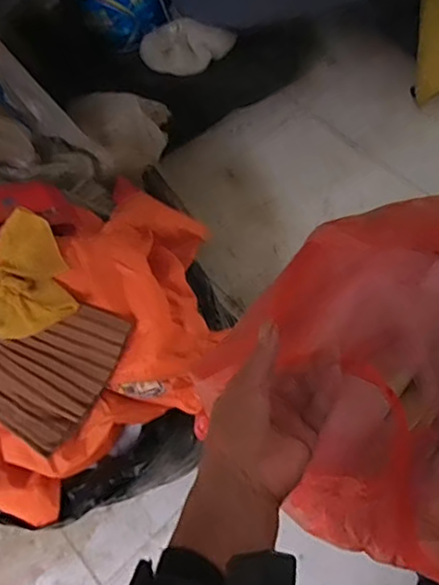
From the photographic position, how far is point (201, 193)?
4.619 feet

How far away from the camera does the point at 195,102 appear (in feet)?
4.595

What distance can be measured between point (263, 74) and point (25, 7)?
23.67 inches

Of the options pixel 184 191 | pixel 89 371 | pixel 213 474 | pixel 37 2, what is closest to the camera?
pixel 213 474

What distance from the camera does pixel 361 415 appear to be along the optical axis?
1.507ft

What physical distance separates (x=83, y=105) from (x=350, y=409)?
37.13 inches

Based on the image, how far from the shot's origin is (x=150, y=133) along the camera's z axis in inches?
47.24

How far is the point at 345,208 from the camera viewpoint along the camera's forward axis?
1395mm

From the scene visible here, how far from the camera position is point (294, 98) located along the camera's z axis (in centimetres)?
150.0

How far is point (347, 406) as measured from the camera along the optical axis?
46.0 centimetres

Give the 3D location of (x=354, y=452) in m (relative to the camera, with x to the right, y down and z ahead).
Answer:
(0.113, 0.133, 0.451)

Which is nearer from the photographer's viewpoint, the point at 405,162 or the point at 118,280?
the point at 118,280

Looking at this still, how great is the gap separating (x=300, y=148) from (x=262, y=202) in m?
0.202

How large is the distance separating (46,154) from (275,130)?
0.622 m

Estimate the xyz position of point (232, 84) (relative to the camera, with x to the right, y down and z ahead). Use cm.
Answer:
(3.5, -55.9, 142.7)

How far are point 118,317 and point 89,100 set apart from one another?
509mm

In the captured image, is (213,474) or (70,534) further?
(70,534)

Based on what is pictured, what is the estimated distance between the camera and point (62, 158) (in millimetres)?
1172

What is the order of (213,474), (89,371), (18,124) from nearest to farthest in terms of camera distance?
(213,474) → (89,371) → (18,124)

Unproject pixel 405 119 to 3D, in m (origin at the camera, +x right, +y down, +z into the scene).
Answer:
(0.521, -0.486, 1.446)

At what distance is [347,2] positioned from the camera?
134.8cm

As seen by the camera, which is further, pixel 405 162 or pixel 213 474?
pixel 405 162

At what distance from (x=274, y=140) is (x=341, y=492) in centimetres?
118.5
